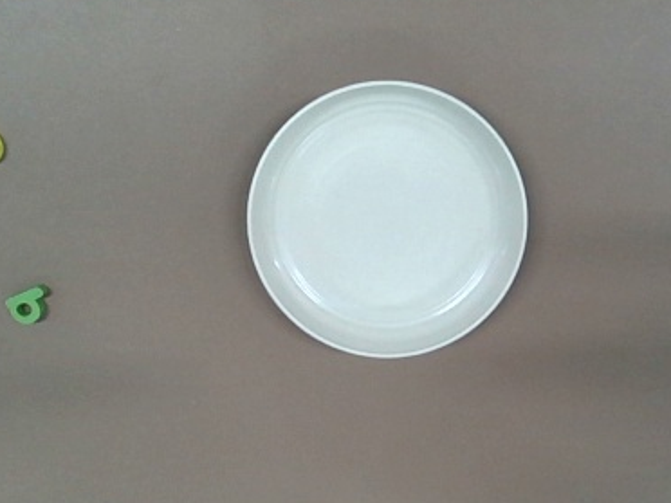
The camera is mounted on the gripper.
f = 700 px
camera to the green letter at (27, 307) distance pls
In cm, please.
54.2 cm

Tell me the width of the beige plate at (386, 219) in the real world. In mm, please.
199 mm

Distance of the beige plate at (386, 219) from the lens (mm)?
513 mm

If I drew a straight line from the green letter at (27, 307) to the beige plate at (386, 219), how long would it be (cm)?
28.9 cm

